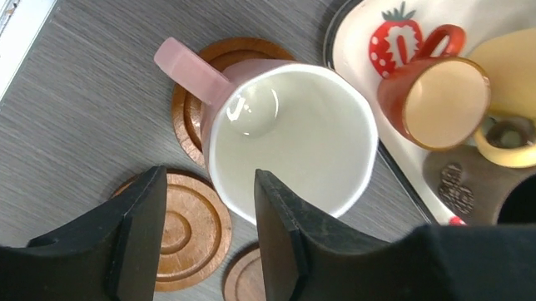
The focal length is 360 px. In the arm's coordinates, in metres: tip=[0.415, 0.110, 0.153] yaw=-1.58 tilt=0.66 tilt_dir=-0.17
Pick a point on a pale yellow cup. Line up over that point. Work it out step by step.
Pale yellow cup: at (523, 58)
Going straight down, the gripper lands at: (204, 164)
Gap right in the picture ≈ 0.219 m
Gap up in the picture ≈ 0.046 m
Picture right, in the arm's axes = (cos(yaw), sin(yaw)) = (cos(-1.58), sin(-1.58)) = (-0.009, -1.000)
Picture up, in the arm's axes = (-sin(yaw), cos(yaw)) = (1.000, -0.009)
Move = gap right × picture right + gap up × picture up = 0.219 × (-0.009, -1.000) + 0.046 × (1.000, -0.009) = (0.044, -0.219) m
Goal = tip + move = (0.415, 0.110) + (0.044, -0.219) = (0.459, -0.109) m
Length of the move = √(0.044² + (-0.219)²) = 0.223 m
Lined up already (within 0.02 m)? 0.223 ≥ 0.02, so no
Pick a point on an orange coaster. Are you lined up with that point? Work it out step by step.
Orange coaster: at (196, 235)
Going straight down, the gripper lands at: (204, 164)
Gap right in the picture ≈ 0.005 m (as if seen from straight overhead; perspective puts the point's pixel left of the landing spot)
Gap up in the picture ≈ -0.100 m
Picture right, in the arm's axes = (cos(yaw), sin(yaw)) = (cos(-1.58), sin(-1.58)) = (-0.009, -1.000)
Picture up, in the arm's axes = (-sin(yaw), cos(yaw)) = (1.000, -0.009)
Move = gap right × picture right + gap up × picture up = 0.005 × (-0.009, -1.000) + (-0.100) × (1.000, -0.009) = (-0.100, -0.004) m
Goal = tip + move = (0.415, 0.110) + (-0.100, -0.004) = (0.315, 0.106) m
Length of the move = √((-0.100)² + (-0.004)²) = 0.100 m
Lined up (within 0.02 m)? 0.100 ≥ 0.02, so no
